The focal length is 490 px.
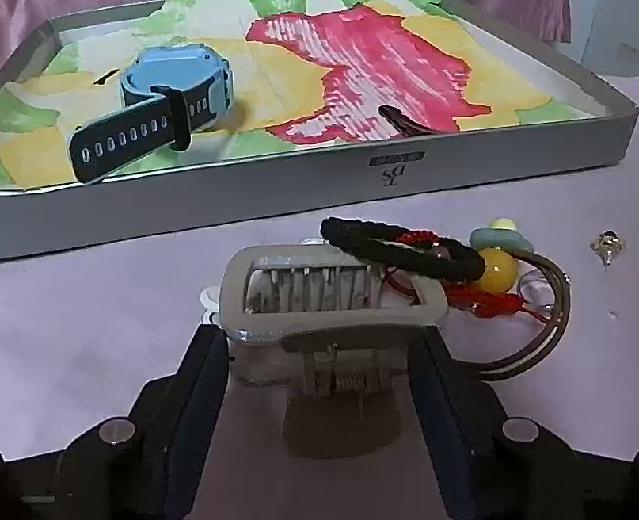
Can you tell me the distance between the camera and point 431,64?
1.067ft

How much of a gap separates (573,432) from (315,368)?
85 mm

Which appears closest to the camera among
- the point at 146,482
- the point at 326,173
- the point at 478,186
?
the point at 146,482

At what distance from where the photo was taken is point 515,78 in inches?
12.38

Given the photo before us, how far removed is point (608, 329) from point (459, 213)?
3.19 inches

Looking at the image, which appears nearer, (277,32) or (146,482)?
(146,482)

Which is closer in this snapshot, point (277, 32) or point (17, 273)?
point (17, 273)

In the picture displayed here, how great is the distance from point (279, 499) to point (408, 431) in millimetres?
42

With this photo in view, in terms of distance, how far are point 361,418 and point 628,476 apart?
0.081m

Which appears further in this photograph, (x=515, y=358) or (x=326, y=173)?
(x=326, y=173)

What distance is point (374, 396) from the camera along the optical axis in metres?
0.142

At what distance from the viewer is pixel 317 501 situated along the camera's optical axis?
117 mm

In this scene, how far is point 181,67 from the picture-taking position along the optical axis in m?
0.209

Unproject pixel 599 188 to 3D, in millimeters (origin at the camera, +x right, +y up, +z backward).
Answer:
(150, 35, -228)

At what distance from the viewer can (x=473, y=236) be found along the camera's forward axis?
0.562 feet

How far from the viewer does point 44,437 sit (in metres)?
0.121

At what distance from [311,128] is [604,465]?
210mm

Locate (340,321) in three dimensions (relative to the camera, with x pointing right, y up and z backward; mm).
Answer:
(5, -15, -121)

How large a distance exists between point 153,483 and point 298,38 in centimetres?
33.7

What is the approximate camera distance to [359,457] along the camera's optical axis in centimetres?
12.7

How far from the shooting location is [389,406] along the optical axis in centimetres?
13.9

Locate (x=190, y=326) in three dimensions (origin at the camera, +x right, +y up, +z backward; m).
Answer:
(-0.042, -0.022, -0.156)

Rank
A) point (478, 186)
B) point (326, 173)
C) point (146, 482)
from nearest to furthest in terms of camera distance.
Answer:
point (146, 482) < point (326, 173) < point (478, 186)
